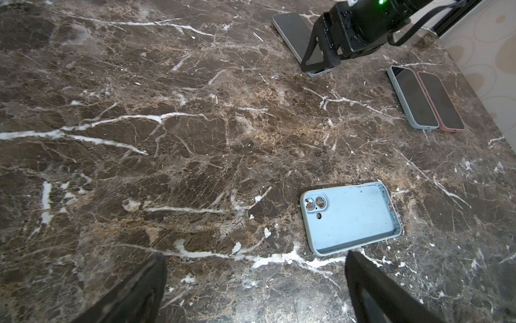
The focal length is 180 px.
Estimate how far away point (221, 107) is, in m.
0.261
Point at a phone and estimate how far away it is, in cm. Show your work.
Location: (418, 110)
Edge pixels: (399, 66), (426, 129)
Size in pixels = √((426 - 399)² + (129 - 66)²) = 69 px
Real size ≈ 15.0 cm
Depth = focal length × real size / size in pixels = 180 × 15.0 / 69 = 39.1 cm
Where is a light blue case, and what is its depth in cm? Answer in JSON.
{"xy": [359, 220], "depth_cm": 25.4}
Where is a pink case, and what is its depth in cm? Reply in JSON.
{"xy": [443, 127], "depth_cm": 38.2}
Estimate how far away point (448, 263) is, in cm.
27.1
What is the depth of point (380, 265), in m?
0.240
